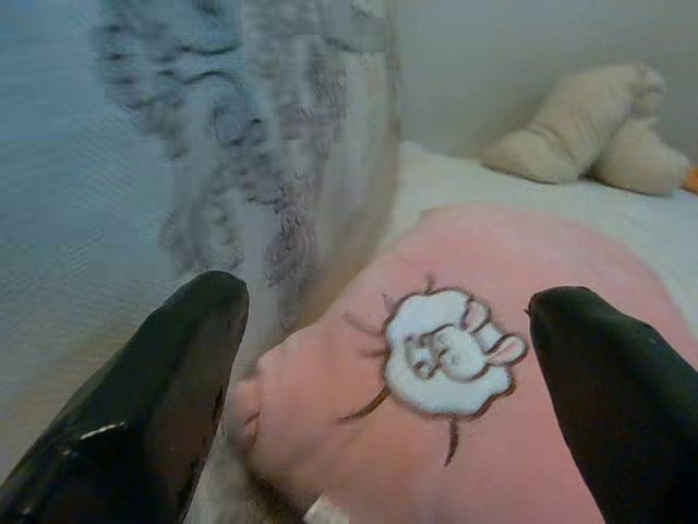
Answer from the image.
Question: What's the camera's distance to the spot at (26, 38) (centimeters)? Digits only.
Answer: 8.8

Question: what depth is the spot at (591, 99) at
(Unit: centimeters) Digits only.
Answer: 105.2

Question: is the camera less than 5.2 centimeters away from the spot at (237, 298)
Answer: No.

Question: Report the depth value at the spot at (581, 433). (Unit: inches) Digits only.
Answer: 3.1

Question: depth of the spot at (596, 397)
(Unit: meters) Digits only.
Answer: 0.075

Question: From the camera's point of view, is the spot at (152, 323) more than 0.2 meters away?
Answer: No.

